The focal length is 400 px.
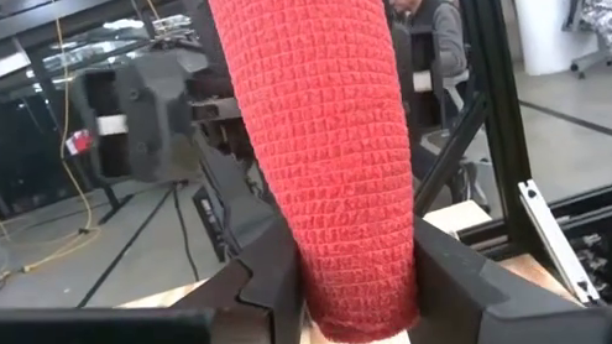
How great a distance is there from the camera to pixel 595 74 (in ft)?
12.377

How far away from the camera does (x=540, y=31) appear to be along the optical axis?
3.816m

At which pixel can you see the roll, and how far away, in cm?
[356,303], 8.2 cm

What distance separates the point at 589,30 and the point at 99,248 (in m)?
4.897

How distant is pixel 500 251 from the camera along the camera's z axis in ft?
1.832

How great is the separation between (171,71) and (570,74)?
15.767 feet

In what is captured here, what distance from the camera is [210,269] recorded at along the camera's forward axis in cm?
251.6

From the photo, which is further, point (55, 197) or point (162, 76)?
point (55, 197)

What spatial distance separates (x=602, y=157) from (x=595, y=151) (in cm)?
11.7

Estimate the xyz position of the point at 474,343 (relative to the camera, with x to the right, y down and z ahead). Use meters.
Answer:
(0.026, 0.026, 0.061)

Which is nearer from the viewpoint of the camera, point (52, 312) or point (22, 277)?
point (52, 312)

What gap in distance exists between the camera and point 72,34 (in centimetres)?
405.1

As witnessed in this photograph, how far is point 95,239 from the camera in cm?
357.0

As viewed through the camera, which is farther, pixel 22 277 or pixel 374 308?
pixel 22 277

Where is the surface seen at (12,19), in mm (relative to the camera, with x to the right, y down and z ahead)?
(-2911, -1518, 3950)

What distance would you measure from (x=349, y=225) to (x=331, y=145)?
0.016m

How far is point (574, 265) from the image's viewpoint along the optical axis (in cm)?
47.5

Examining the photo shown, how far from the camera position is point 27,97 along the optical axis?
13.430 ft
